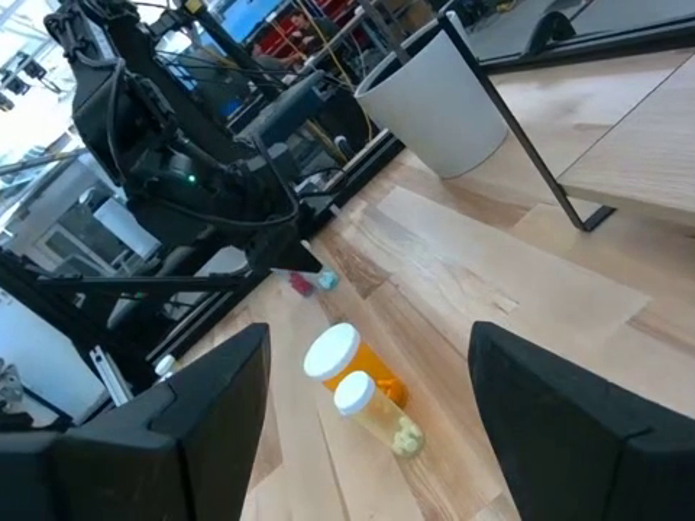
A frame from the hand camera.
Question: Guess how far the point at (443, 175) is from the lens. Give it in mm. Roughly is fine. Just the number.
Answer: 548

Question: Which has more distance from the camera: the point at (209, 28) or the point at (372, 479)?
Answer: point at (209, 28)

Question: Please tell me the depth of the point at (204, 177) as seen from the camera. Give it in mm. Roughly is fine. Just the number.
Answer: 413

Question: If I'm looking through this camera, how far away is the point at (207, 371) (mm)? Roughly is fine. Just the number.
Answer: 78

